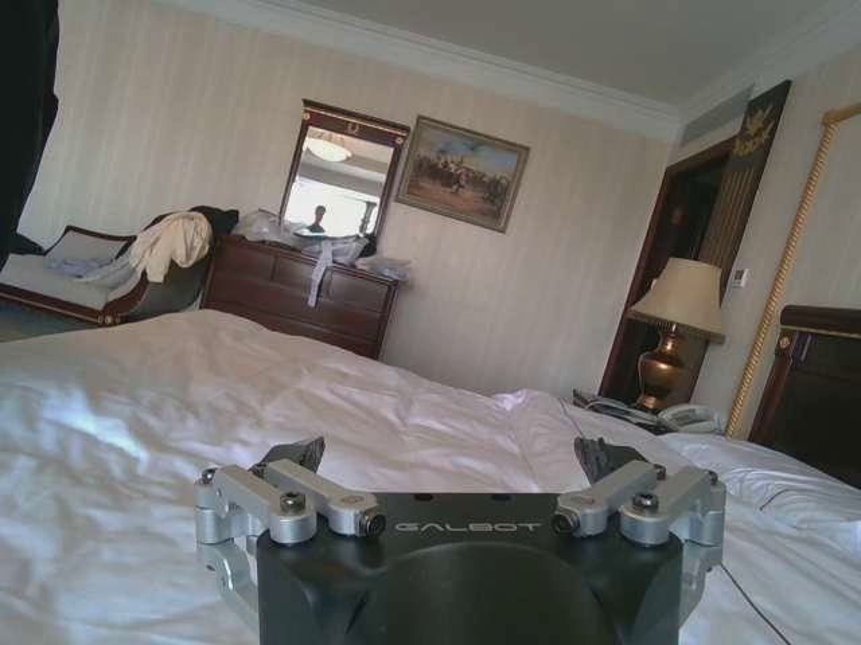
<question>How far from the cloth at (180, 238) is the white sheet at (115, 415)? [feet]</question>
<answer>8.1 ft.</answer>
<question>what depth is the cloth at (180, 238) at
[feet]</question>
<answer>9.8 ft.</answer>
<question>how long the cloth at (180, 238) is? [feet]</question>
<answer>1.6 ft.</answer>
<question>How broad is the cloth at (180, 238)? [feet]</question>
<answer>1.0 ft.</answer>
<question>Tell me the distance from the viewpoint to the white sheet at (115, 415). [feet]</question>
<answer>2.6 ft.</answer>
